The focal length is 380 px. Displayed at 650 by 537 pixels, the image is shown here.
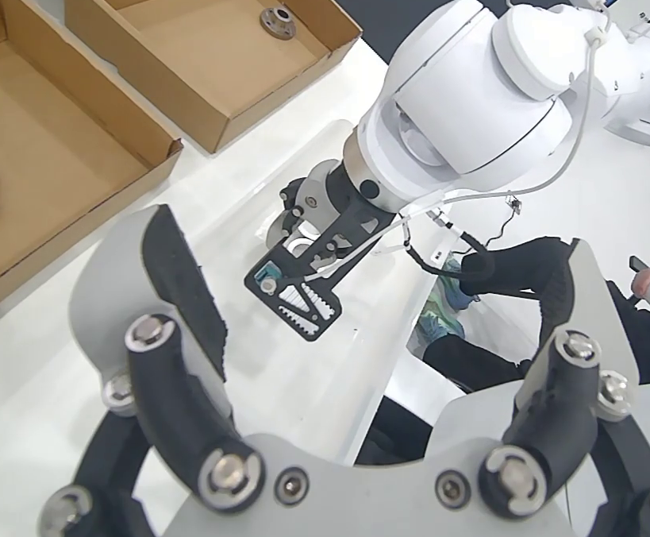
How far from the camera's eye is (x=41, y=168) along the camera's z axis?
347 millimetres

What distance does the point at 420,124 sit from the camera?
21.6 cm

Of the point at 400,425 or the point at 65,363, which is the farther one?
the point at 400,425

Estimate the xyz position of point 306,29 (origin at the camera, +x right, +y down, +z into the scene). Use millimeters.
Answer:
(-33, -387, 581)

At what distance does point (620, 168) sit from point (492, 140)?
14.637 ft

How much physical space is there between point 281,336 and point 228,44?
0.39 metres

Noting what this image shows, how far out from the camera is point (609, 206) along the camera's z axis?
296.6 cm

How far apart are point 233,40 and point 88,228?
0.34m

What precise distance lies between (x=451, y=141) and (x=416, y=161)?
4.1 cm

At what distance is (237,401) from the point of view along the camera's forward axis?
0.37 metres

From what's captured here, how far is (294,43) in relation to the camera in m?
0.56

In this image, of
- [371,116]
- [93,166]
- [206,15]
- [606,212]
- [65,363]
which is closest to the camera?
[371,116]

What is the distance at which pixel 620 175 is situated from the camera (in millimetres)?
3351

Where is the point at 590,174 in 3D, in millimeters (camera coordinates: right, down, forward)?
(2321, -807, 2987)

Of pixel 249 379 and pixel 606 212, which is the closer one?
pixel 249 379

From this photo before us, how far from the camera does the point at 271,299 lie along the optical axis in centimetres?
26.5

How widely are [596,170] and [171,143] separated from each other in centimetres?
385.2

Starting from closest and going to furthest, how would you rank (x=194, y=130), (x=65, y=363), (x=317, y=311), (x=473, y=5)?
(x=473, y=5) → (x=317, y=311) → (x=65, y=363) → (x=194, y=130)

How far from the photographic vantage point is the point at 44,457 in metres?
0.29

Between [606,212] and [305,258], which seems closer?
[305,258]

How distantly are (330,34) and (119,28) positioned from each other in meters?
0.33

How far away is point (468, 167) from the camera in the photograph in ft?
0.70

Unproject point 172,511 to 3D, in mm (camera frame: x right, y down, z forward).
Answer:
(-116, 186, 318)
